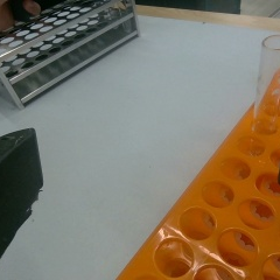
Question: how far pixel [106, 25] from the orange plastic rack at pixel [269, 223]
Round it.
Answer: Estimated: 14 inches.

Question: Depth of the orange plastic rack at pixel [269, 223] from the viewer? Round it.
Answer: The camera is 5 inches from the orange plastic rack at pixel [269, 223].

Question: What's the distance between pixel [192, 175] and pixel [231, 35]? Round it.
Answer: Roughly 11 inches in a straight line.

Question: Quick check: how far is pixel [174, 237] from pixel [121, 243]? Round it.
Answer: approx 3 inches

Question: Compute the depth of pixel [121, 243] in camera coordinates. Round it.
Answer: 7 inches, roughly.

